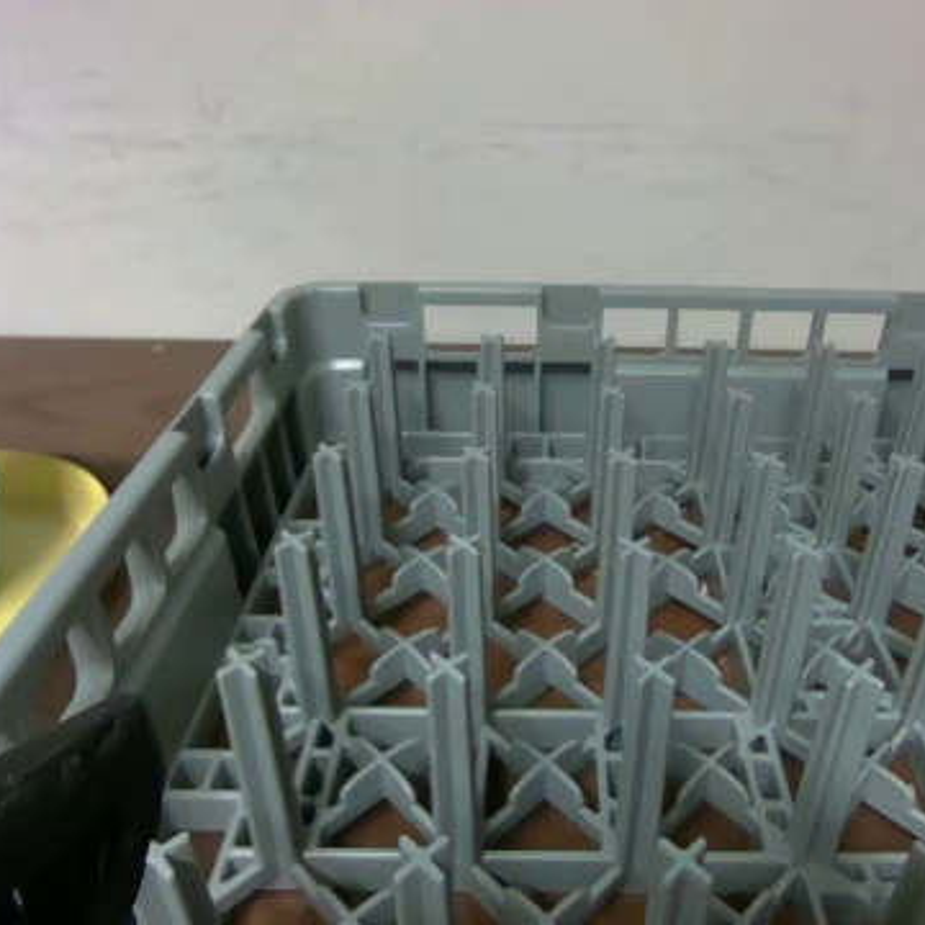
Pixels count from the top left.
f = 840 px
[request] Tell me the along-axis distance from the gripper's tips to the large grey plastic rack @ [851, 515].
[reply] Roughly 27.3 cm ahead of the tips.
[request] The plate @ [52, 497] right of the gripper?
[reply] no
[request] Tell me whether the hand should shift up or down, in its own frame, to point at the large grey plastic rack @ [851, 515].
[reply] Move down.
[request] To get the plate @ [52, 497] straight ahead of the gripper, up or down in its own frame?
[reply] The gripper should go down.
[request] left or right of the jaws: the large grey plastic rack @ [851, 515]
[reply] Pretty sure it's right.
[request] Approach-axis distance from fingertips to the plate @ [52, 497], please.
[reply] 29.8 cm along the approach axis.
